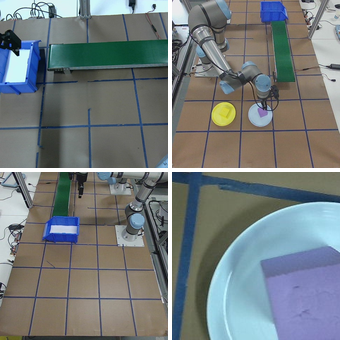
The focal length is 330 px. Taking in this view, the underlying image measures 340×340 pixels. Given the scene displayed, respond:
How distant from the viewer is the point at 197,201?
0.280m

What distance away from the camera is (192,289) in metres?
0.294

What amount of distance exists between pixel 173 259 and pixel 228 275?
5.2 centimetres

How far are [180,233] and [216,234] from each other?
3.3 cm

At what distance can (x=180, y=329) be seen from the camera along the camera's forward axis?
30.1 cm

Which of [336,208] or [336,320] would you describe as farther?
[336,208]

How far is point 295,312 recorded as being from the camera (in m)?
0.242

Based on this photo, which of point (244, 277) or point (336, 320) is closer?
point (336, 320)

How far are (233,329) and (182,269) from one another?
2.77 inches

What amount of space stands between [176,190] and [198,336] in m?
0.134

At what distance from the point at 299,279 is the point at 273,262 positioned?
3.7 centimetres

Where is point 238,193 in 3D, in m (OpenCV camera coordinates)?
(-0.015, -0.054, 0.280)

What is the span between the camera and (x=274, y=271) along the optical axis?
9.87 inches

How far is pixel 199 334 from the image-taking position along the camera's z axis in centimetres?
30.2

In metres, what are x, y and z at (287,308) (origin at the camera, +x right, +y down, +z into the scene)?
(0.022, 0.037, 0.242)

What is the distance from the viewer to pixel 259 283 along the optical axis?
0.950ft

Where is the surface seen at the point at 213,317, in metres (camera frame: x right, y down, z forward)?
(-0.037, 0.054, 0.287)

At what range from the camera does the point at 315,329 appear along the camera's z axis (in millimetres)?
244

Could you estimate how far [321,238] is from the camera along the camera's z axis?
0.285 m
